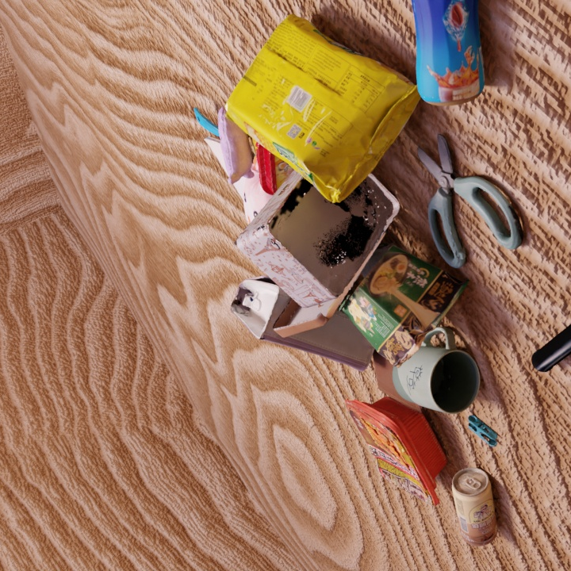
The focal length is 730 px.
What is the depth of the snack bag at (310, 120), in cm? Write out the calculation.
Edges: (253, 60), (385, 152)
Physical size ≈ 18.5 cm
Size in the image = √((385 - 253)² + (152 - 60)²) = 161 px
Distance = focal length · physical size / size in the image = 730 · 18.5 / 161 = 83.9 cm
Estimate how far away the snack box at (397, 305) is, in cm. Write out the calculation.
Edges: (440, 268), (377, 353)
Physical size ≈ 13.1 cm
Size in the image = √((440 - 377)² + (353 - 268)²) = 106 px
Distance = focal length · physical size / size in the image = 730 · 13.1 / 106 = 90.2 cm
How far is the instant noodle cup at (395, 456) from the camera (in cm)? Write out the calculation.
Edges: (379, 399), (436, 504)
Physical size ≈ 19.4 cm
Size in the image = √((436 - 379)² + (504 - 399)²) = 119 px
Distance = focal length · physical size / size in the image = 730 · 19.4 / 119 = 119.0 cm
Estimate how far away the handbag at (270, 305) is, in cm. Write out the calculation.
Edges: (235, 296), (371, 358)
Physical size ≈ 23.2 cm
Size in the image = √((371 - 235)² + (358 - 296)²) = 149 px
Distance = focal length · physical size / size in the image = 730 · 23.2 / 149 = 113.7 cm
